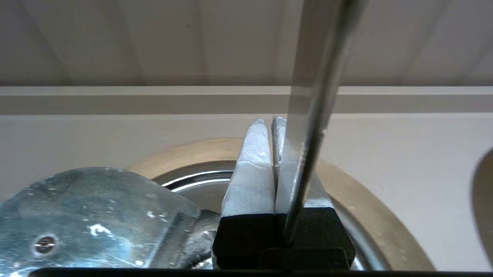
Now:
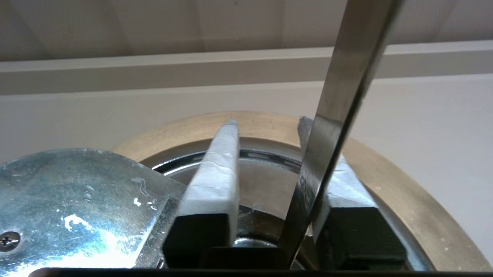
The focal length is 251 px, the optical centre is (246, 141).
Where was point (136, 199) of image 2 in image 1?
[150, 212]
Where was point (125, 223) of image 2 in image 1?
[141, 232]
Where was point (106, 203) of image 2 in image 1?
[125, 214]
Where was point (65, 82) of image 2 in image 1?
[76, 104]
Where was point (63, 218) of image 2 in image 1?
[89, 227]
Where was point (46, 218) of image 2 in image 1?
[75, 226]
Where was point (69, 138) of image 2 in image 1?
[77, 156]
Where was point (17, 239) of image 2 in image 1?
[53, 243]
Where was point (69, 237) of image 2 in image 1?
[95, 243]
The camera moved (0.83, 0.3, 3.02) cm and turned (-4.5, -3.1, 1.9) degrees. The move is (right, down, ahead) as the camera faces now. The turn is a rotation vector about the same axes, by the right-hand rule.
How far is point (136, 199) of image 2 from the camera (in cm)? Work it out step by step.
In image 1: (150, 212)
Lens distortion: small
Without the rotation = (150, 212) rotated by (4.5, 3.1, -1.9) degrees = (169, 193)
Disparity in x = 169 - 136 = 33 px
Pixels from centre = 169 - 246 = -77 px
Depth = (focal length * move right - pixels from centre * move ahead) / disparity = (251 * 0.83 - (-77) * 3.02) / 33 = (208.33 - (-232.54)) / 33 = 440.87 / 33 = 13.4 cm
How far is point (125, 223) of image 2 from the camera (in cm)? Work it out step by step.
In image 1: (141, 232)
Lens distortion: small
Without the rotation = (141, 232) rotated by (4.5, 3.1, -1.9) degrees = (162, 212)
Disparity in x = 162 - 125 = 37 px
Pixels from centre = 162 - 246 = -84 px
Depth = (focal length * move right - pixels from centre * move ahead) / disparity = (251 * 0.83 - (-84) * 3.02) / 37 = (208.33 - (-253.68)) / 37 = 462.01 / 37 = 12.5 cm
